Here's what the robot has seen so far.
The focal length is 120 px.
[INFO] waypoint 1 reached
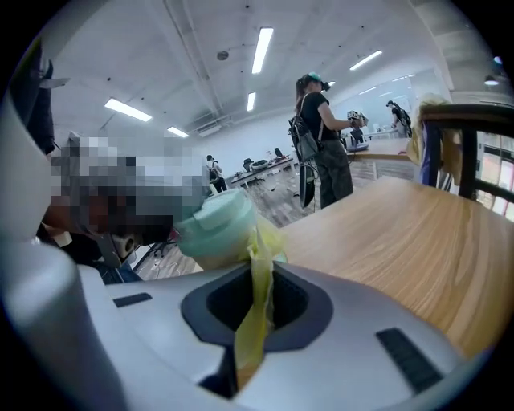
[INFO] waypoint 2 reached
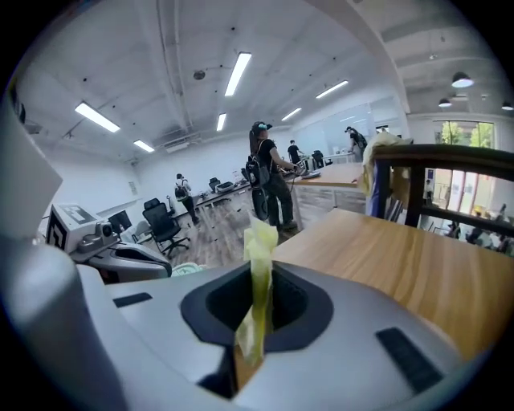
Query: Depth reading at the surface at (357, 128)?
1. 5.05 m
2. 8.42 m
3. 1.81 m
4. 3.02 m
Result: 4.
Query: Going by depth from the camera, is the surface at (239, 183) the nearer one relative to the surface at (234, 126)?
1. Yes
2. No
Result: 1.
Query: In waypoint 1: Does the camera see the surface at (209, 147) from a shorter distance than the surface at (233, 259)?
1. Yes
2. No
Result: 2.
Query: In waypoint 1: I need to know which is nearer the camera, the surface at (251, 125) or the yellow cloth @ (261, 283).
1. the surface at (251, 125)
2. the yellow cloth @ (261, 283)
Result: 2.
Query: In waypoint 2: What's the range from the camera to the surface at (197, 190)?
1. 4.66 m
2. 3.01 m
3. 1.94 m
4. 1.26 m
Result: 1.
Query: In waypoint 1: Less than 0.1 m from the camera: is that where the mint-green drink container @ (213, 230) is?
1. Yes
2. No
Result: 1.
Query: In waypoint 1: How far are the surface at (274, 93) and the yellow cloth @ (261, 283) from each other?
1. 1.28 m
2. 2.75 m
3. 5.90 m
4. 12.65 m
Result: 3.
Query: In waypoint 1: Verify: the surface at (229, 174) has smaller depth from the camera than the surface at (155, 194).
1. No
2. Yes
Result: 1.
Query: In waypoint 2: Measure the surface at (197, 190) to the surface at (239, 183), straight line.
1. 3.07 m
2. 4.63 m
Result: 1.
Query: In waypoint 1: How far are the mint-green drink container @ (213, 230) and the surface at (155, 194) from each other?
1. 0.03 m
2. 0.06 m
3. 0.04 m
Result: 2.
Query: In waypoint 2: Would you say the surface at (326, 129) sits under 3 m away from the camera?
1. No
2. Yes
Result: 1.
